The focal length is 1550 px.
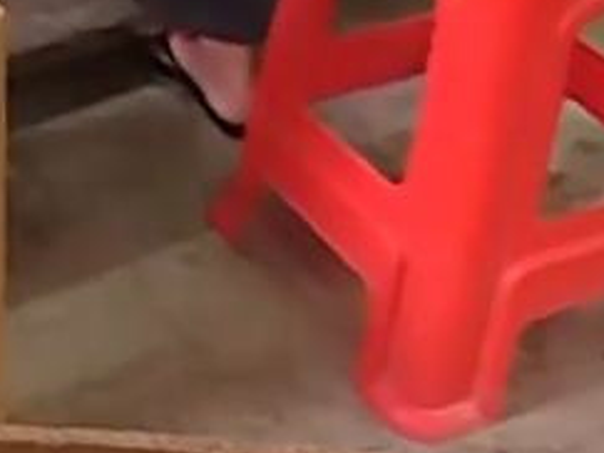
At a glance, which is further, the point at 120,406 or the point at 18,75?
the point at 18,75

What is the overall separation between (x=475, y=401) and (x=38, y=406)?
15.86 inches

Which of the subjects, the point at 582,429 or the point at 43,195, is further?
the point at 43,195

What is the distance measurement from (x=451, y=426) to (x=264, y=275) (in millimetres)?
242

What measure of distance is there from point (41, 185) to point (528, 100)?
602 mm

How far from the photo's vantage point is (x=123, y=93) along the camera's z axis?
178.7 cm

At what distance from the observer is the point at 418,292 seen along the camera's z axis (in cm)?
140.6

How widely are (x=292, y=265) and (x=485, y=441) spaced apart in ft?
0.900

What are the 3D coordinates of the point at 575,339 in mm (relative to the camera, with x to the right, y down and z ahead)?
(264, 109, 1521)

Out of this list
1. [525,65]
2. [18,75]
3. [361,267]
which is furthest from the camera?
[18,75]

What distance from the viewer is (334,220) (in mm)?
1427

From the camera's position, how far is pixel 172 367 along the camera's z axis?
1463mm

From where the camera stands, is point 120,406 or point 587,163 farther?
point 587,163

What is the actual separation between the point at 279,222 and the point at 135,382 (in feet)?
0.752

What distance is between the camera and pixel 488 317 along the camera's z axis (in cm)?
142.0

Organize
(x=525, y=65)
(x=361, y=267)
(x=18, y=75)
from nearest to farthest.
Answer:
(x=525, y=65) → (x=361, y=267) → (x=18, y=75)

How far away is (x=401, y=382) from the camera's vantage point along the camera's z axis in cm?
143.5

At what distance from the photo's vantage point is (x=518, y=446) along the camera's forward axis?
1.402m

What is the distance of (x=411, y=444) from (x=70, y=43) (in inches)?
26.45

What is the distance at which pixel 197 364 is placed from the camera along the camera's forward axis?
4.862ft

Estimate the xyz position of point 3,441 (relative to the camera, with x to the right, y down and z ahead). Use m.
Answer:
(-0.108, 0.078, 0.561)

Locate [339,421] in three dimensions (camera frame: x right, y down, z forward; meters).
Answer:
(0.034, 0.178, 1.431)

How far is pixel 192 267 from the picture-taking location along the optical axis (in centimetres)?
158.1
